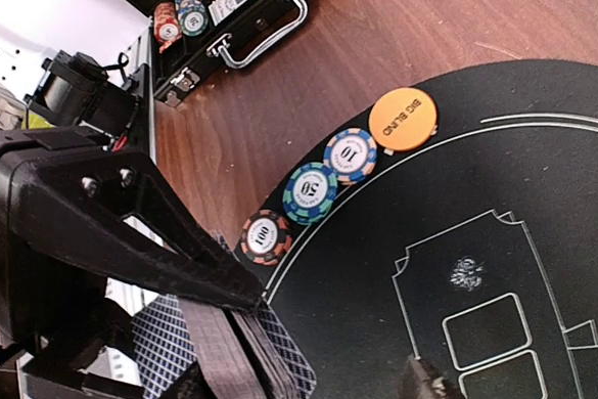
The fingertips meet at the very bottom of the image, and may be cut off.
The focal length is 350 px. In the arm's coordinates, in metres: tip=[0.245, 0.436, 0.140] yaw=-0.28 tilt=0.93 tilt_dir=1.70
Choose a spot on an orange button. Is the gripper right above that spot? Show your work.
Orange button: at (405, 115)
Where the gripper would land: (310, 380)
Offset right in the picture ~ 0.020 m
Offset up in the picture ~ 0.154 m
Picture right, in the arm's axes = (cos(yaw), sin(yaw)) = (cos(-0.28), sin(-0.28)) = (0.961, -0.276)
Picture up, in the arm's axes = (-sin(yaw), cos(yaw)) = (0.276, 0.961)
Move = offset right * picture right + offset up * picture up = 0.020 * (0.961, -0.276) + 0.154 * (0.276, 0.961) = (0.062, 0.142) m
Target = tip + move = (0.245, 0.436) + (0.062, 0.142) = (0.307, 0.578) m
Distance to move = sqrt(0.062**2 + 0.142**2) = 0.155 m
Lined up (within 0.02 m)? 0.155 >= 0.02, so no
